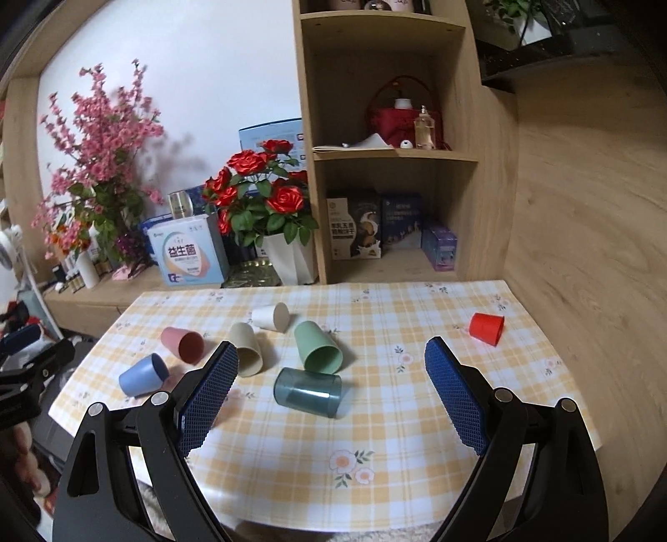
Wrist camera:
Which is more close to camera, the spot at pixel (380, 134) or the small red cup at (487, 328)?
the small red cup at (487, 328)
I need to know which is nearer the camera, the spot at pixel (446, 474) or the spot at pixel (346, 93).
the spot at pixel (446, 474)
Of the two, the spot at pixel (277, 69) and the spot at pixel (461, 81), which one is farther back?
the spot at pixel (277, 69)
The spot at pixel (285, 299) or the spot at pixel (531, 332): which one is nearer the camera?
the spot at pixel (531, 332)
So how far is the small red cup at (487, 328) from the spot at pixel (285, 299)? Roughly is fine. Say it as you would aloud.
four hundred ninety-one millimetres
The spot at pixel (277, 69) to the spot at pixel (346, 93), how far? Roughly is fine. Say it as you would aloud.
two hundred eighty-seven millimetres
